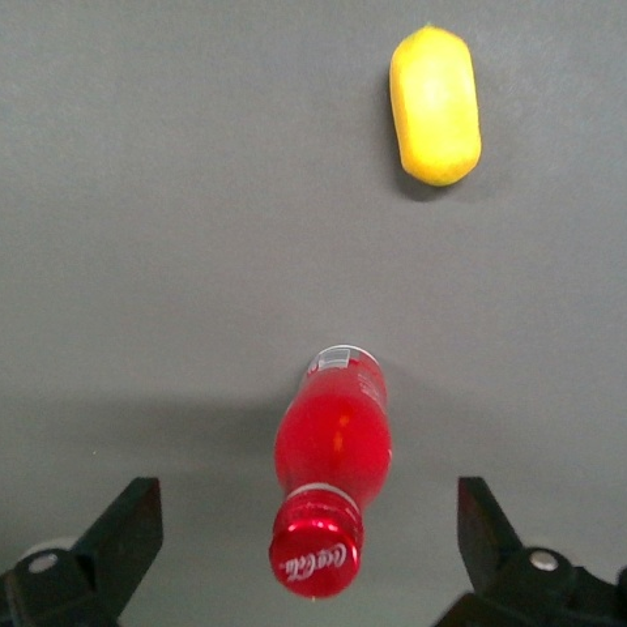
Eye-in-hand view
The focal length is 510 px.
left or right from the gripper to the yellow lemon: right
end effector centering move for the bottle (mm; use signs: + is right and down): [9, -3]
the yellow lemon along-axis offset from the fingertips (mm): 129
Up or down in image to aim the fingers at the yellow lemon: up
